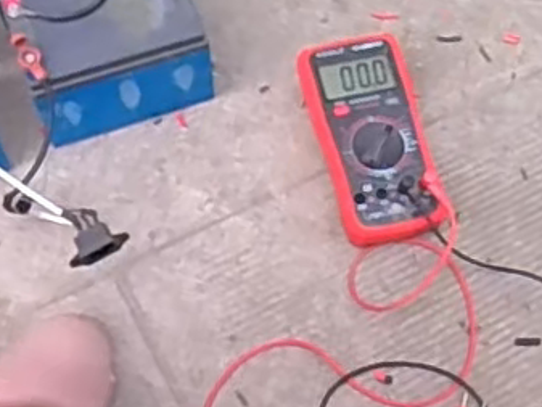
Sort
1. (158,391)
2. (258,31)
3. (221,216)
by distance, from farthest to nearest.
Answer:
(258,31) > (221,216) > (158,391)

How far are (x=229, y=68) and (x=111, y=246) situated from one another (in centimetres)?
23.7

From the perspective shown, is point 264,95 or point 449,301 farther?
point 264,95

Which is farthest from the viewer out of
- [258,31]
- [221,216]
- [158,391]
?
[258,31]

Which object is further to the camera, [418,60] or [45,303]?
[418,60]

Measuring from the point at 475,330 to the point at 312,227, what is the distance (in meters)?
0.164

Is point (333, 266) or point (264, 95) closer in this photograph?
point (333, 266)

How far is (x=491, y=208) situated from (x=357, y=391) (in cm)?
20.9

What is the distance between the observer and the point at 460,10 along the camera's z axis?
89.6 cm

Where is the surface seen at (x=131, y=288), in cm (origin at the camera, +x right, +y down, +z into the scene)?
(-11.5, 7.1, 76.8)

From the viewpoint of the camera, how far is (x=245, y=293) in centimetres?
76.9

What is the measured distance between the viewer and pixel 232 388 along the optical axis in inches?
28.76

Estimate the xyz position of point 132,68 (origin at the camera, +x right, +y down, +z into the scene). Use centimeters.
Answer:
(-11.4, -11.2, 76.8)

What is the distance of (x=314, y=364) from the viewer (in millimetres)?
737

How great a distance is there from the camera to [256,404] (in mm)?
726

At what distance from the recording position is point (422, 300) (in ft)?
2.489

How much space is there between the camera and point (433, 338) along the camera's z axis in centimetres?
74.6

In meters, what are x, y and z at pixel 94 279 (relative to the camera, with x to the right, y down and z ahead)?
(-0.146, 0.063, 0.773)

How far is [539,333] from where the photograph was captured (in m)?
0.746

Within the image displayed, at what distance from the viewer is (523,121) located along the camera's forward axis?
0.842m

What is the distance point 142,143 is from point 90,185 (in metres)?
0.060

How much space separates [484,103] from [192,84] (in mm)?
273

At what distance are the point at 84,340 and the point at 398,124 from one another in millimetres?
316
